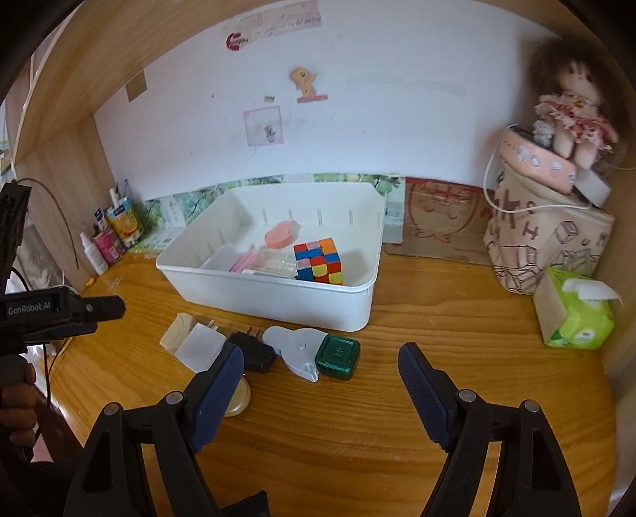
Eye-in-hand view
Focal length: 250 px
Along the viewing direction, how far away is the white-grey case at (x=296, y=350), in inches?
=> 10.1 in.
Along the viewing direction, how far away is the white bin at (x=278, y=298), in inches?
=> 10.5 in.
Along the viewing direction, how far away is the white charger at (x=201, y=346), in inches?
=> 10.1 in.
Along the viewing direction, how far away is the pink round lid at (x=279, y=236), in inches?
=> 16.6 in.
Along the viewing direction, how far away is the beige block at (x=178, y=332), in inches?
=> 11.1 in.
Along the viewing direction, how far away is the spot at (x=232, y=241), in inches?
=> 18.3 in.
